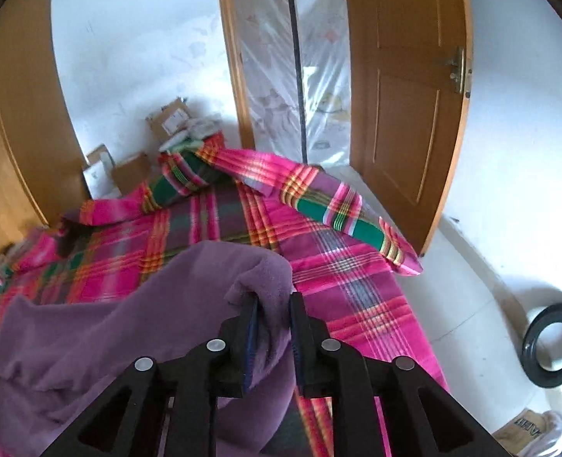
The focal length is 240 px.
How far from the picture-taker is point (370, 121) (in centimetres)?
134.5

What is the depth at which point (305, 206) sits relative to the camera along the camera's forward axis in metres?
0.297

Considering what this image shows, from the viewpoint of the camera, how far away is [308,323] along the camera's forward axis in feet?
0.297

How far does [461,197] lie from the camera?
3.359 ft

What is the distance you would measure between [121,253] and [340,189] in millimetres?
323

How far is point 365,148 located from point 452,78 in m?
0.958

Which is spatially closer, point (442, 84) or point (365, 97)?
point (442, 84)

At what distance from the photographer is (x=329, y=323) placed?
0.192 metres

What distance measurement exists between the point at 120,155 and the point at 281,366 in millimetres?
1417

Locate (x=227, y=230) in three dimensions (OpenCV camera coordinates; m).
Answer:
(-0.067, 0.002, 0.296)

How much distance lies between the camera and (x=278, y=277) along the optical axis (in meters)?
0.124

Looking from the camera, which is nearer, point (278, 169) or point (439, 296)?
point (278, 169)

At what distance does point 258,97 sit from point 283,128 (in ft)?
0.961

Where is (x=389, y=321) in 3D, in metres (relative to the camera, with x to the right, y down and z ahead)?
(0.096, 0.081, 0.185)

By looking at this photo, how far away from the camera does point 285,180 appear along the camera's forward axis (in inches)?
12.41

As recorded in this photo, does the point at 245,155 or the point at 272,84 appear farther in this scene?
the point at 272,84

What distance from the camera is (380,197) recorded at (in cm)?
145.4

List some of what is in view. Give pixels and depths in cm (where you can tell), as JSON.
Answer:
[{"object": "sheet", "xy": [347, 273], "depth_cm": 23.1}, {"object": "garment", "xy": [103, 339], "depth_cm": 14.8}, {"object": "open wooden door", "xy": [405, 98], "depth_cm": 91.8}, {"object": "black ring", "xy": [552, 346]}, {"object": "plastic-covered doorway", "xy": [289, 67], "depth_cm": 130.9}]
